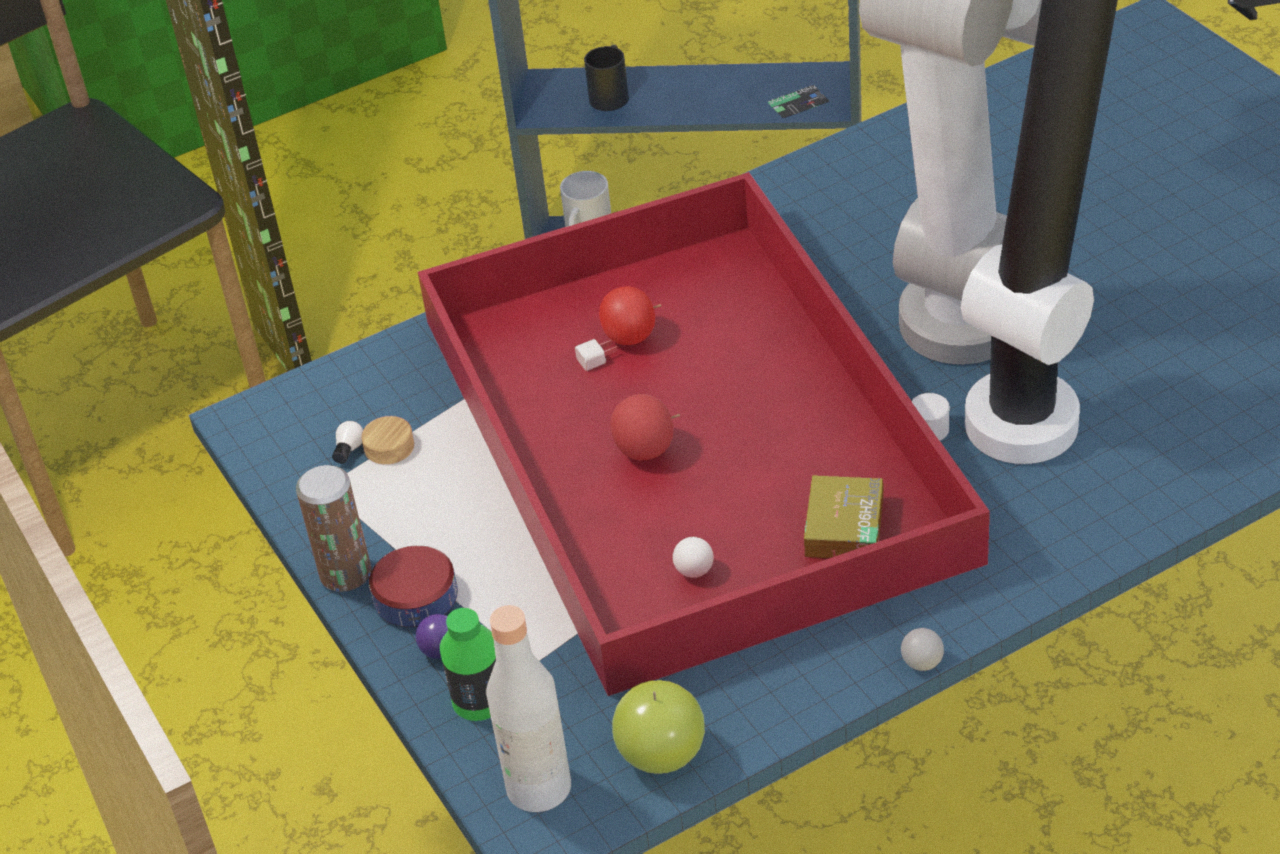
(1) Who's closer to the camera, the surface at (x=1062, y=769) or the box at (x=842, y=515)? Tell me briefly.
Solution: The box at (x=842, y=515) is closest.
(2) How far would I have to move to get from the cylinder at (x=388, y=440) to the can at (x=334, y=528) in a straight line? Tell me briefly.
Solution: The distance is about 21 centimetres.
(3) What distance separates the cylinder at (x=388, y=440) from the camera? Tell me briefly.
Solution: About 237 centimetres from the camera.
